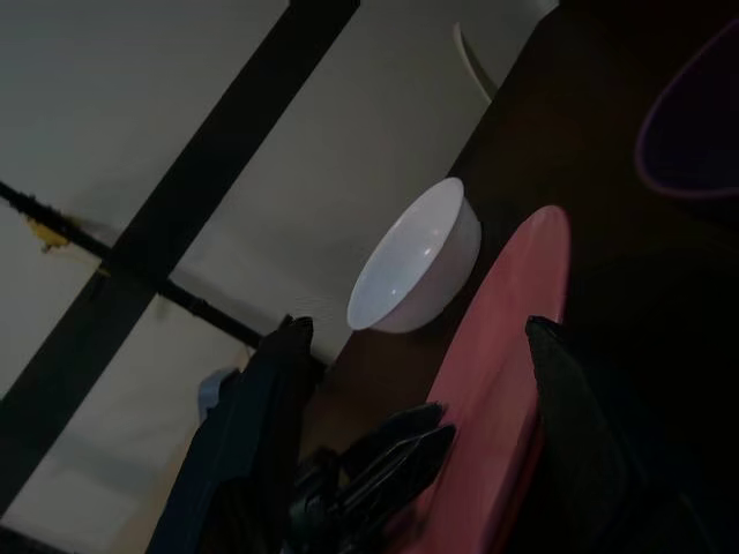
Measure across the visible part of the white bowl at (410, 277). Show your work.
Real size ~ 11.6 cm
Opposite edges: (373, 327), (467, 202)
Apparent size = sqrt((467 - 373)**2 + (327 - 202)**2) = 156 px
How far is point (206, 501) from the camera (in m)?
0.060
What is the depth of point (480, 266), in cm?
34.1
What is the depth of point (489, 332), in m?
0.236
